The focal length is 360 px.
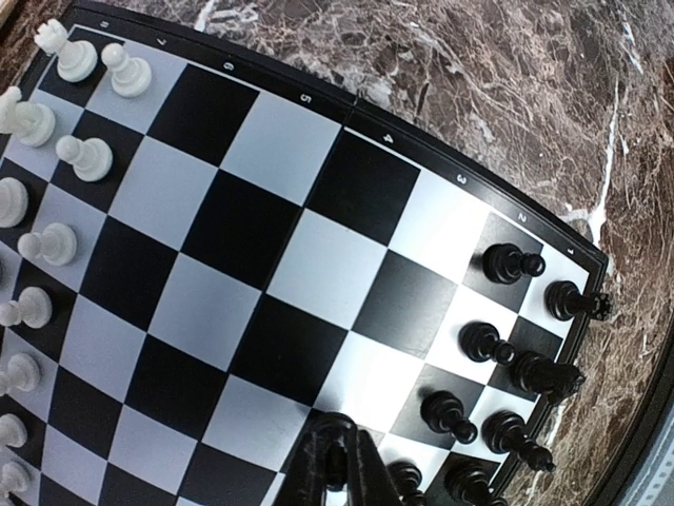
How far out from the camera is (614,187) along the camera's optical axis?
0.518 ft

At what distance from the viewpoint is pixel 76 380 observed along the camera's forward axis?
111 mm

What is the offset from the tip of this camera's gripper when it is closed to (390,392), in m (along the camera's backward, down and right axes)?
(-0.034, -0.003, 0.021)

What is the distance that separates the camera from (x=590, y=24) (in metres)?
0.157

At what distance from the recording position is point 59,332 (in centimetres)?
11.0

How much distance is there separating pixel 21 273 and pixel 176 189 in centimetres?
7.6

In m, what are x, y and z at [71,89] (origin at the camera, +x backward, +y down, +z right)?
(-0.109, -0.066, -0.103)

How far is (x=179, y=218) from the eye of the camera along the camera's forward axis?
116mm

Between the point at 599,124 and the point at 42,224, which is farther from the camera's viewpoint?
the point at 599,124

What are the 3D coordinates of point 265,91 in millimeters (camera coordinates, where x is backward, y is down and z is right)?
(-120, -58, -22)

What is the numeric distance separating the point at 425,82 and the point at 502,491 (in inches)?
7.67

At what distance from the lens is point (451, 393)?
12.8 centimetres

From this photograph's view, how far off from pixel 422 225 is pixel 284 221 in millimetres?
49

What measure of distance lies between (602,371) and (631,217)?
91 millimetres

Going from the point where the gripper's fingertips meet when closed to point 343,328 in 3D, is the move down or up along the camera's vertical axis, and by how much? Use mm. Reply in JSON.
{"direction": "up", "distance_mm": 28}

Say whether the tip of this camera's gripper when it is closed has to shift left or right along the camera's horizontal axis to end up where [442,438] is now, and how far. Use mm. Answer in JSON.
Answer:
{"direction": "right", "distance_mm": 44}

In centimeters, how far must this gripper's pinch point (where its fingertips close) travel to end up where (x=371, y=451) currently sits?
1.7

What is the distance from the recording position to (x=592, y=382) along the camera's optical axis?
159mm

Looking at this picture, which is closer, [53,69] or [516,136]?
[53,69]

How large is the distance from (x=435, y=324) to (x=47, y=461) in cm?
17.9

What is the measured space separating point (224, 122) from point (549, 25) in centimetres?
18.8

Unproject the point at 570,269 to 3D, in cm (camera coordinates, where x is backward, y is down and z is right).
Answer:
(-13.6, 0.7, 10.7)

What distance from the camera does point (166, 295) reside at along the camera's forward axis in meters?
0.116

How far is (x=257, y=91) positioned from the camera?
0.391 feet

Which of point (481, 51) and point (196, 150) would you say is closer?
point (196, 150)
